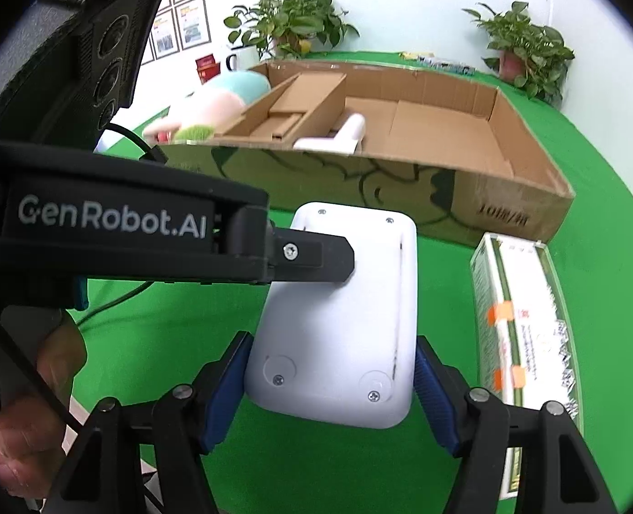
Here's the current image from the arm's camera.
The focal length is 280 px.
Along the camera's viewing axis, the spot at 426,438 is 0.13 m out.
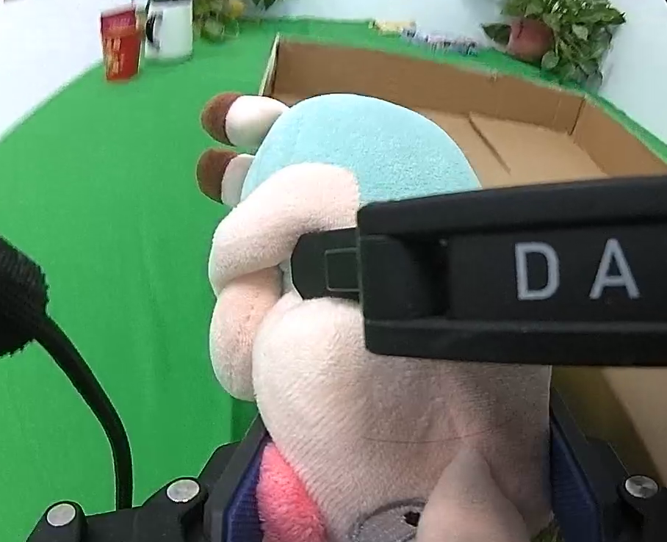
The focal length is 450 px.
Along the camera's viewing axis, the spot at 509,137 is 0.52 m out.
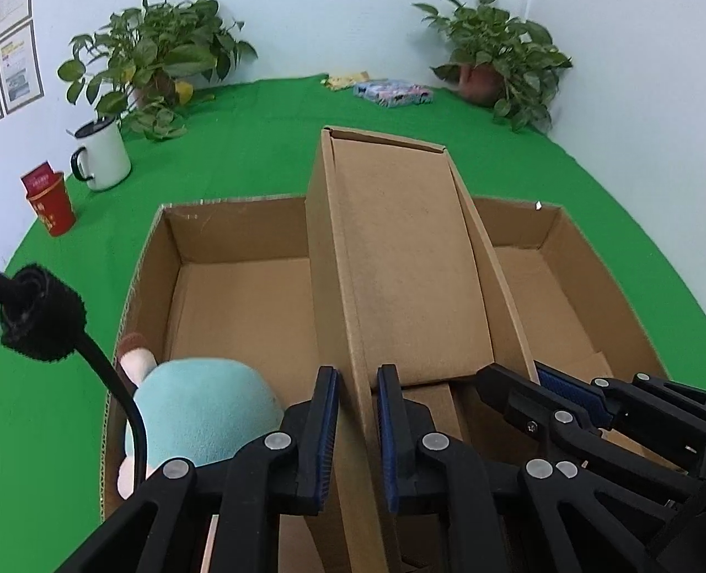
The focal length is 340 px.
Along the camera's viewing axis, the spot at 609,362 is 0.28 m out.
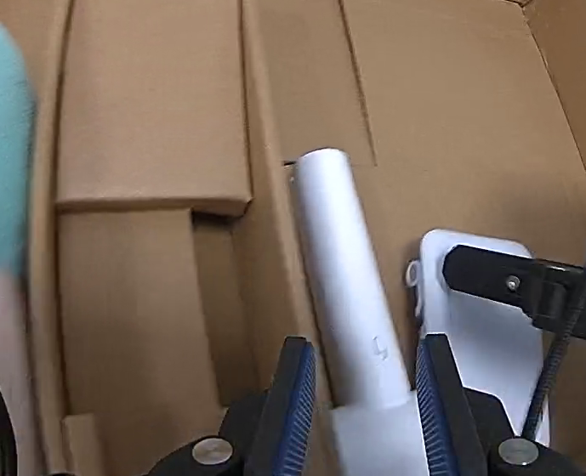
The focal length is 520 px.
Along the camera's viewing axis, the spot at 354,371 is 0.18 m out.
